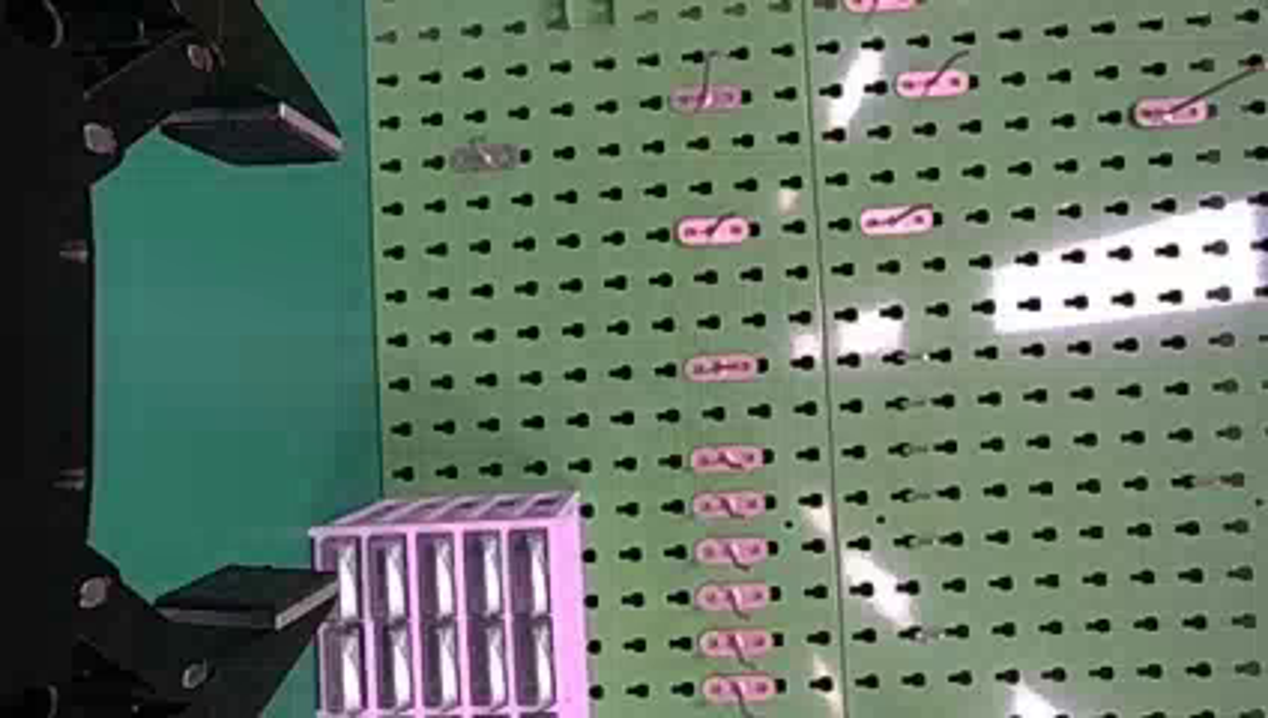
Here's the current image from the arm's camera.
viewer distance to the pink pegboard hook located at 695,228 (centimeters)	71
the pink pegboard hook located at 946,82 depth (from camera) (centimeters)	70
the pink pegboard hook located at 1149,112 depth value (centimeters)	69
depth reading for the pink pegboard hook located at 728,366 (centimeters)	71
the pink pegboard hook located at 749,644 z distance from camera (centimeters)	70
